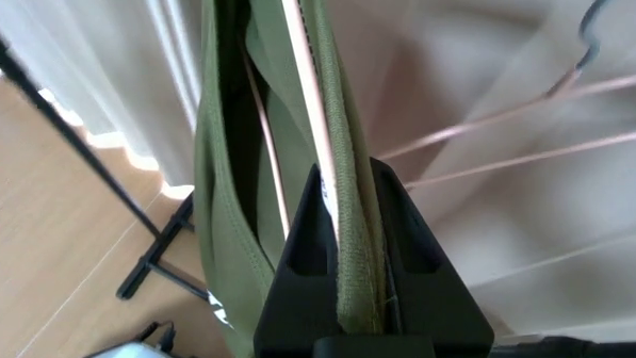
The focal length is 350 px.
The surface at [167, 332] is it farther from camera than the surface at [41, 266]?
No
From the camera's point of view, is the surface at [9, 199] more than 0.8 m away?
Yes
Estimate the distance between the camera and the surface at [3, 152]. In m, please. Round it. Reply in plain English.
The surface at [3, 152] sits 1.17 m from the camera.
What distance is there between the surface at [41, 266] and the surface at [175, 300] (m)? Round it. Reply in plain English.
The surface at [175, 300] lies at a distance from the surface at [41, 266] of about 0.42 m.
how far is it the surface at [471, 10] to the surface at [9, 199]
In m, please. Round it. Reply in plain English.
The estimated distance from the surface at [9, 199] to the surface at [471, 10] is 1.40 m.
